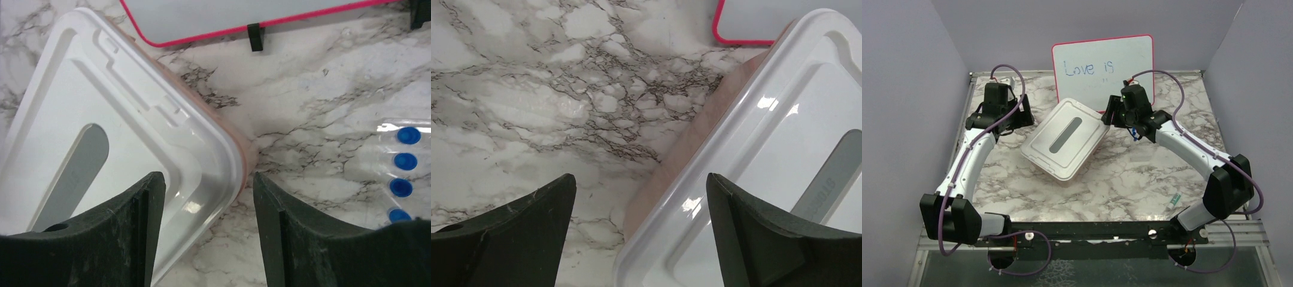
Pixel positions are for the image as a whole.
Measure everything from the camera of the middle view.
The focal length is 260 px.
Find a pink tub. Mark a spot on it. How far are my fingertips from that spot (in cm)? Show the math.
Where the fingertips would meet: pixel (642, 179), depth: about 14.9 cm
Pink tub: pixel (680, 150), depth: about 33.8 cm
Forward = object depth - fingertip depth = 33.8 - 14.9 = 18.9 cm
Right of the fingertips: about 4.0 cm
Down from the fingertips: about -1.4 cm
Straight-line distance = sqrt(forward^2 + right^2 + down^2) = sqrt(18.9^2 + 4.0^2 + (-1.4)^2) = 19.4 cm
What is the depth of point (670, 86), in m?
0.340
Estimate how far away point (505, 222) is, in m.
0.079
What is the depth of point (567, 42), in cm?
30.4
